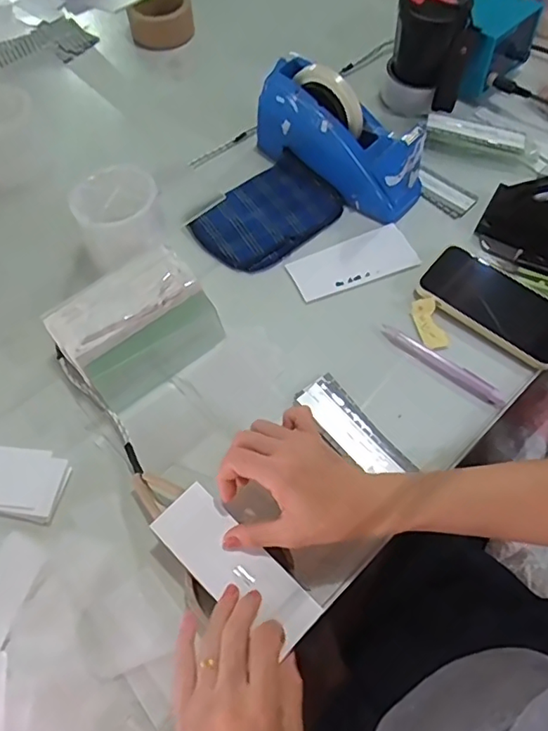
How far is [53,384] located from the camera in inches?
21.90

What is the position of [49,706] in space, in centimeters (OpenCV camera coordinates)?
(-16.4, 24.9, 40.1)

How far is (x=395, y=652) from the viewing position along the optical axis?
0.53 metres

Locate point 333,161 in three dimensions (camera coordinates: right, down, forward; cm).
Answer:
(7.0, -24.2, 65.1)

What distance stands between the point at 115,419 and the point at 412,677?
37.4 cm

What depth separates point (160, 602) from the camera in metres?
0.45

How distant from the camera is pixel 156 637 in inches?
17.33

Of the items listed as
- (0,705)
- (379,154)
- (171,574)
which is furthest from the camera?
(379,154)

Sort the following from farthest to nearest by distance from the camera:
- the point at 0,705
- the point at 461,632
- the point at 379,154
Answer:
1. the point at 379,154
2. the point at 461,632
3. the point at 0,705

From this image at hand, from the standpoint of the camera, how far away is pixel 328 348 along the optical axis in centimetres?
57.9

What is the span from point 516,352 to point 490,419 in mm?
81

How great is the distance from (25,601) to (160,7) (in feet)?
2.68

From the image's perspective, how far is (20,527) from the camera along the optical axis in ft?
1.57

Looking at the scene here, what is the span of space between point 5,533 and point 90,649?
125 mm

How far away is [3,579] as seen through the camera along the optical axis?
44.7 cm

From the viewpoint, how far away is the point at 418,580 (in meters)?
0.56

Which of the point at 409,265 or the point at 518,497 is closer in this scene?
the point at 518,497

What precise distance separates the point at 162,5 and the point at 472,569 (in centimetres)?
86.7

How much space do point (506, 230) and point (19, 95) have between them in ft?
1.97

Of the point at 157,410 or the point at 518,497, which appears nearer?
the point at 518,497

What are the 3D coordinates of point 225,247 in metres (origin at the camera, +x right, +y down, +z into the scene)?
(-0.057, -0.137, 0.637)

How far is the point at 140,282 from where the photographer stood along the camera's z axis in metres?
0.54

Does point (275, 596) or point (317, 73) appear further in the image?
point (317, 73)
